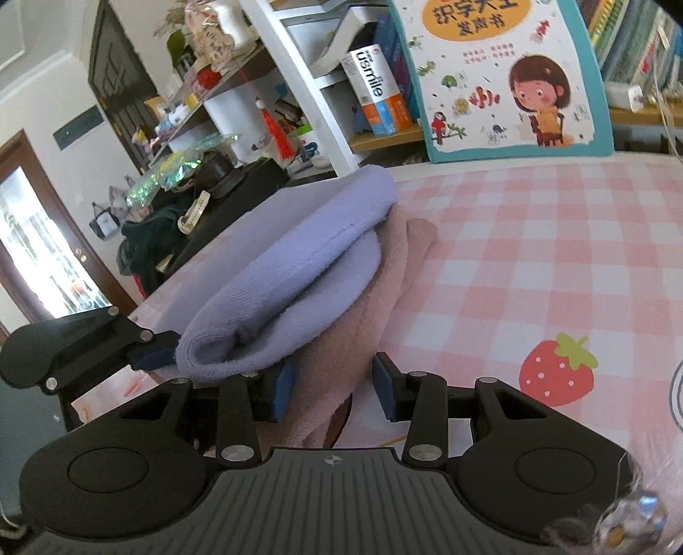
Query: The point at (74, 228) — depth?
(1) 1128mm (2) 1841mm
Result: 2
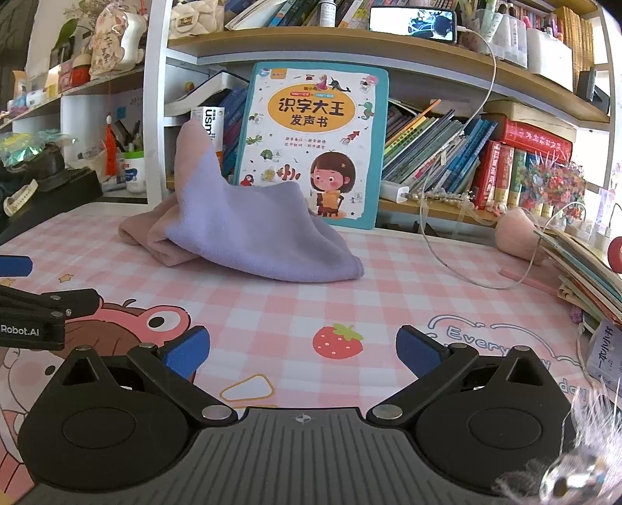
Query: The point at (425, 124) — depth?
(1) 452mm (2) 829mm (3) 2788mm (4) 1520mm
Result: 1
